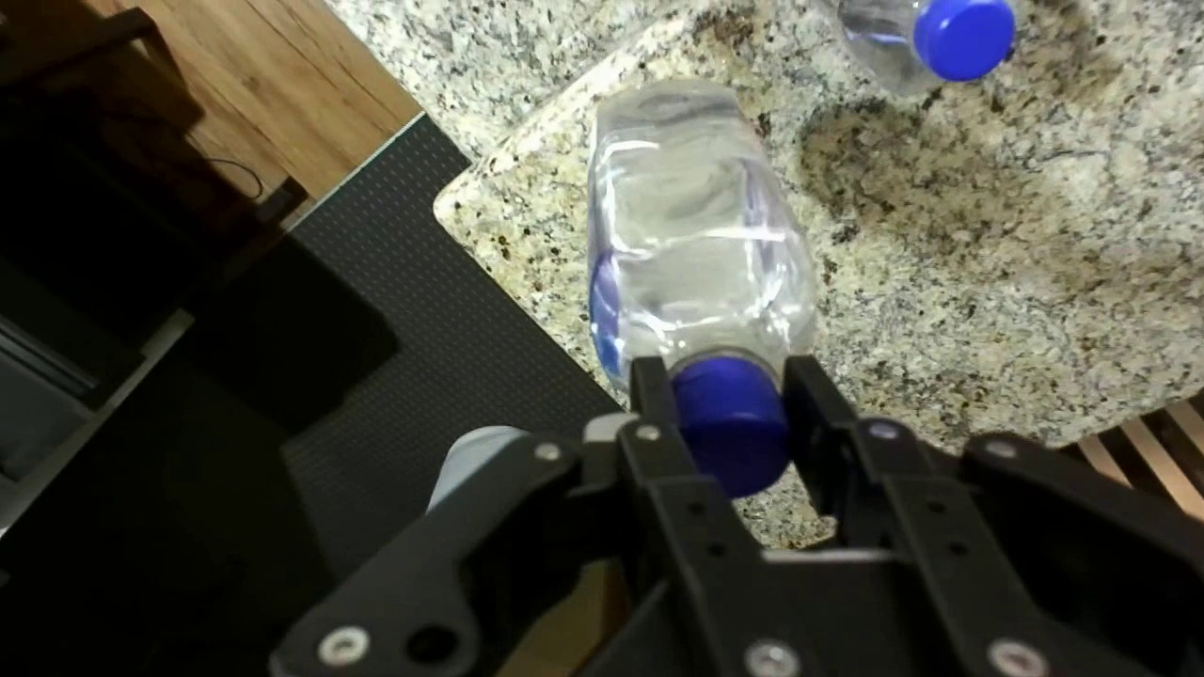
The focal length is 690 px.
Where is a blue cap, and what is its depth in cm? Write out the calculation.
Position in the image: (734, 426)
Edges: (710, 359), (758, 491)
Size in the image = √((758 - 710)² + (491 - 359)²) = 140 px
True size ≈ 3.3 cm
Distance from the camera = focal length × true size / size in the image = 690 × 3.3 / 140 = 16.3 cm
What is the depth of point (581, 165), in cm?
47.1
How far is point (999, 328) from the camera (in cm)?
53.6
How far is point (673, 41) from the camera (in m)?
0.422
